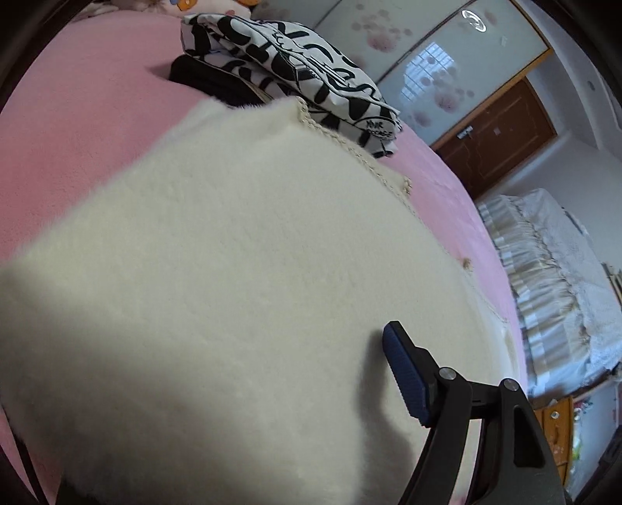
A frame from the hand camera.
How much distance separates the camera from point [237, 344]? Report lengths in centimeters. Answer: approximately 8.3 cm
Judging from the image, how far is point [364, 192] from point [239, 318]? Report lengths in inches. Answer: approximately 5.7 in
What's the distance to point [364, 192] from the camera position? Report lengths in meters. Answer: approximately 0.185 m
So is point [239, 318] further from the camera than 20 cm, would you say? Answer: no
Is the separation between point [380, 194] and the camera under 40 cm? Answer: yes
